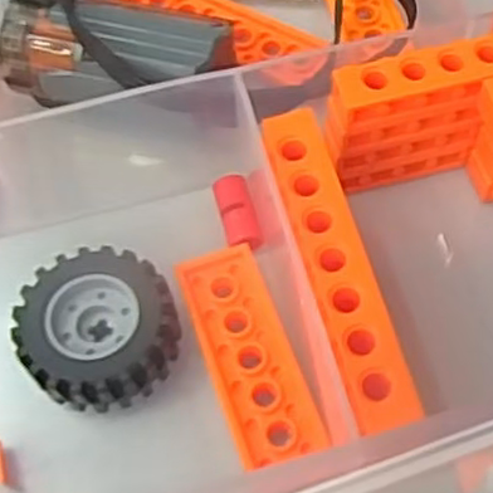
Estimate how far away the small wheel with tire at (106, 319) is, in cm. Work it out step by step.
Edge pixels: (11, 330), (181, 331)
Actual size ≈ 3.3 cm
Apparent size = √((181 - 11)² + (331 - 330)²) = 170 px
Focal length ≈ 830 px
Depth = focal length · actual size / apparent size = 830 · 3.3 / 170 = 16.1 cm
